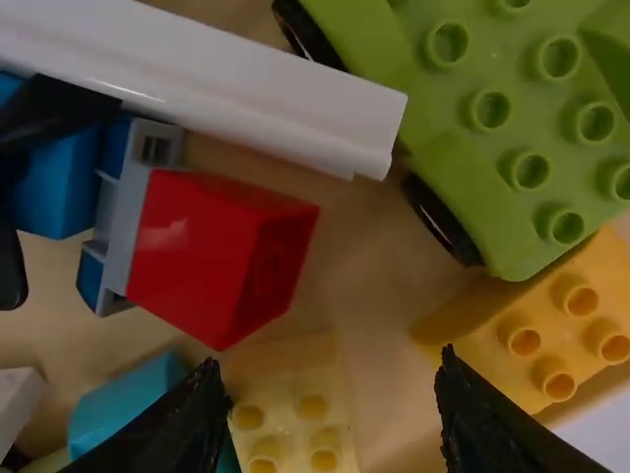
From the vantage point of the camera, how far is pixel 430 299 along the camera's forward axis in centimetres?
11.5

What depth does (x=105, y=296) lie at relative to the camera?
0.089m

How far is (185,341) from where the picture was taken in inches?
4.55

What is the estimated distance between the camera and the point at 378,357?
0.119m

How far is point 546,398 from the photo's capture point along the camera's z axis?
99 mm

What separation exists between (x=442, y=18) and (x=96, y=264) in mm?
91

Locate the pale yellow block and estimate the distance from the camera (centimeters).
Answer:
[285, 420], 9.8 centimeters

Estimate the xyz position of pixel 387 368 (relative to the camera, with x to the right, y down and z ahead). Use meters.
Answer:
(0.020, 0.040, 0.120)

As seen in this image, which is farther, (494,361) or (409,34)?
(494,361)

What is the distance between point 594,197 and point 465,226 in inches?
1.15

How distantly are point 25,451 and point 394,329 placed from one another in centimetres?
12.5

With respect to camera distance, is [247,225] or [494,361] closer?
[247,225]

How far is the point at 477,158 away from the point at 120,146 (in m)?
0.076

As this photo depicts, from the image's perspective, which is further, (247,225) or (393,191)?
(393,191)

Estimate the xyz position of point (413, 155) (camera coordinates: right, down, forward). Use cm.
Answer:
(1.9, -1.8, 8.1)

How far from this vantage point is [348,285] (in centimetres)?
11.3

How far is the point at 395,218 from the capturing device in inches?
4.28

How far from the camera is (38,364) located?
11.7 cm
